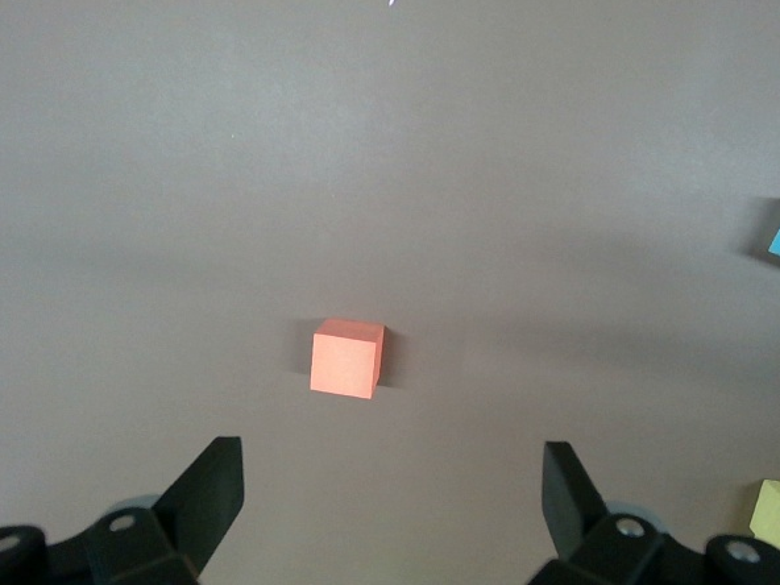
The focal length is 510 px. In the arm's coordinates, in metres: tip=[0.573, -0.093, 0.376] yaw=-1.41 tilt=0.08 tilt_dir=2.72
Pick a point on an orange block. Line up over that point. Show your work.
Orange block: at (347, 347)
Spot straight below the gripper: (432, 276)
Error right in the picture ≈ -0.083 m
Error up in the picture ≈ -0.061 m
Picture right, in the arm's axes = (cos(yaw), sin(yaw)) = (cos(-1.41), sin(-1.41)) = (0.160, -0.987)
Picture up, in the arm's axes = (-sin(yaw), cos(yaw)) = (0.987, 0.160)
Move = error right · picture right + error up · picture up = -0.083 · (0.160, -0.987) + (-0.061) · (0.987, 0.160) = (-0.073, 0.072) m
Target = tip + move = (0.573, -0.093) + (-0.073, 0.072) = (0.500, -0.021) m
Length of the move = √((-0.073)² + 0.072²) = 0.103 m
Lined up before the move (within 0.02 m)? 0.103 ≥ 0.02, so no
